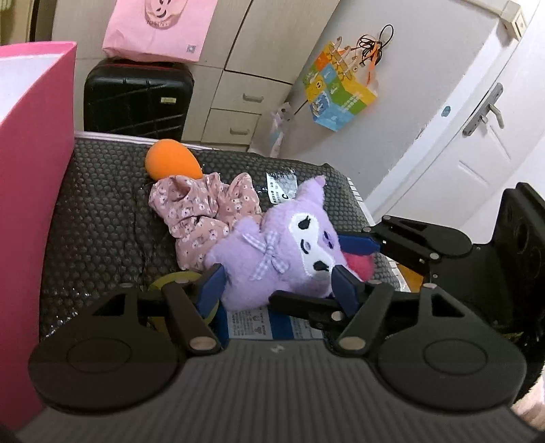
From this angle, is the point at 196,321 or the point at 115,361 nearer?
the point at 115,361

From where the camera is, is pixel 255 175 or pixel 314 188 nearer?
pixel 314 188

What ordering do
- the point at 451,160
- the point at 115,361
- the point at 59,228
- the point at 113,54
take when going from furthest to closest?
the point at 451,160
the point at 113,54
the point at 59,228
the point at 115,361

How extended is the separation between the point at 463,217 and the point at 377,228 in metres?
1.314

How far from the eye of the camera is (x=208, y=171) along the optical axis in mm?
253

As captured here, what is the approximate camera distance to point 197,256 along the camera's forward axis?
160 millimetres

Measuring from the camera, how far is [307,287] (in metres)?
0.160

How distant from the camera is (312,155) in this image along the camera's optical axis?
994 millimetres

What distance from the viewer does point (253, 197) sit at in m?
0.201

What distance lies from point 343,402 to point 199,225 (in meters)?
0.149

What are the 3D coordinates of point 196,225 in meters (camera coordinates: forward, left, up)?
(0.169, 0.054, -0.011)

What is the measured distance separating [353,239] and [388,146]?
0.589 metres

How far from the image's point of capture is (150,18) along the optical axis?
1.691ft

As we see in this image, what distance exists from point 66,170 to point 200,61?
830 millimetres

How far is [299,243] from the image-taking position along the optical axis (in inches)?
6.49

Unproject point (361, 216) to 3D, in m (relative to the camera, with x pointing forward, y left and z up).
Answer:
(0.325, -0.115, -0.009)

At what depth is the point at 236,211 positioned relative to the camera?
18.7 centimetres

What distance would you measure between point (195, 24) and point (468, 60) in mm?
776

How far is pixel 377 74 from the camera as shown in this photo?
0.691 meters

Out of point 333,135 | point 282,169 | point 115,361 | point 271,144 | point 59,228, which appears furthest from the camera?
point 271,144

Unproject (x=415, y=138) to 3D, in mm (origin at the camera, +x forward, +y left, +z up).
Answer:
(598, -382, 195)

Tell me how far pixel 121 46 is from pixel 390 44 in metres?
0.826

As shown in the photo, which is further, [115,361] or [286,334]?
[286,334]
